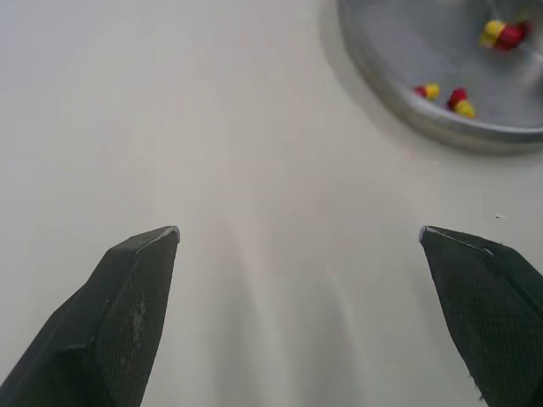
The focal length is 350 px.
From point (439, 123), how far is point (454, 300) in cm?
10.1

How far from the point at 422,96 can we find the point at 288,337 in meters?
0.14

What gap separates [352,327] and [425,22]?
0.622 ft

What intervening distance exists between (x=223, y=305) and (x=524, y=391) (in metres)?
0.10

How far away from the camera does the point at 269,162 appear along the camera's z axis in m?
0.17

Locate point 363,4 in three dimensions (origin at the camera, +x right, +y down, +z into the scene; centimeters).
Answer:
(5.9, -12.6, 22.2)

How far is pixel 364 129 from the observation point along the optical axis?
179mm

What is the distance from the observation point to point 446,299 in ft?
0.29

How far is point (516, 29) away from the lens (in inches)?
7.87

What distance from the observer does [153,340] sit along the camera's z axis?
80 mm

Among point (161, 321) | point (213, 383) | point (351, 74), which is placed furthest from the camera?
point (351, 74)

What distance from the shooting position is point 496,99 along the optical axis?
18.5cm

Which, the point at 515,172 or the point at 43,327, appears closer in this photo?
the point at 43,327

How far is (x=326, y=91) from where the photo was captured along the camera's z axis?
0.631ft

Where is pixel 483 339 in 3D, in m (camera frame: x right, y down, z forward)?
(0.044, 0.029, 0.073)

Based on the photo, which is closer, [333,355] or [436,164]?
[333,355]

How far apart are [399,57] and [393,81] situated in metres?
0.04

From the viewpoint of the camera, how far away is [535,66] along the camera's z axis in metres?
0.19

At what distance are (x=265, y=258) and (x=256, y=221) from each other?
0.02m

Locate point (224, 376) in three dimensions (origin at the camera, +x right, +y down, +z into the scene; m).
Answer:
(-0.017, 0.064, 0.128)

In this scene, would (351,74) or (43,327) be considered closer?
(43,327)

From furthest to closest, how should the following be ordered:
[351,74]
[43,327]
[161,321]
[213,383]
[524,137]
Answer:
1. [351,74]
2. [524,137]
3. [213,383]
4. [161,321]
5. [43,327]

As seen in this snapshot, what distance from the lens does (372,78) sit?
0.601 ft
